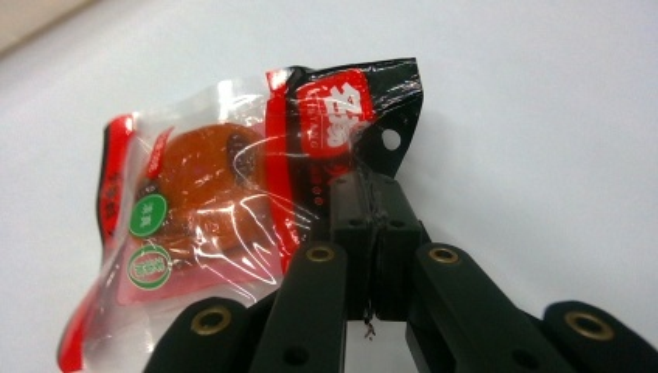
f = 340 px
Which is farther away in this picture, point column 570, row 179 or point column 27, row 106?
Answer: point column 27, row 106
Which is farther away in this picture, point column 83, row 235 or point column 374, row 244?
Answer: point column 83, row 235
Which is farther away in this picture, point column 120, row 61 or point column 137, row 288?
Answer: point column 120, row 61
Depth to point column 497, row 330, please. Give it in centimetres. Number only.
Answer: 5.2
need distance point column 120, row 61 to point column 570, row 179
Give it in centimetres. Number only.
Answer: 25.6
